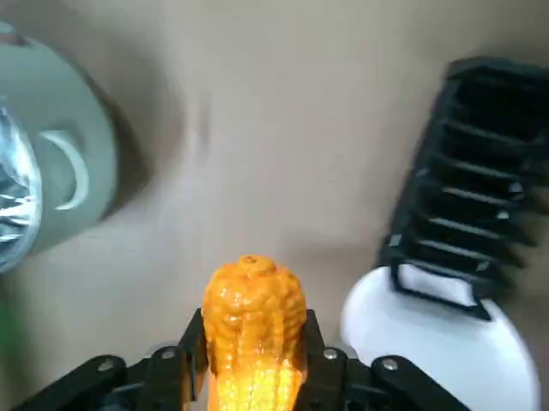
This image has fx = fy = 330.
How far is the orange corn at 253,317 from me, looking through this camera (m)?

0.129 meters

Depth of the spot at 202,229 minus depth of the spot at 52,192 (m)?

0.122 meters

Determine whether the spot at 326,23 is positioned farther from the camera than the spot at 196,177.

No

Can you tell how far the spot at 129,55 is from the camera (m)?

0.369 meters

How far would I have to move to get from the spot at 460,278 to the orange corn at 253,317 in a straight line (m)?

0.302 meters

Give me the depth of the spot at 460,278. Answer in m.

0.349 meters

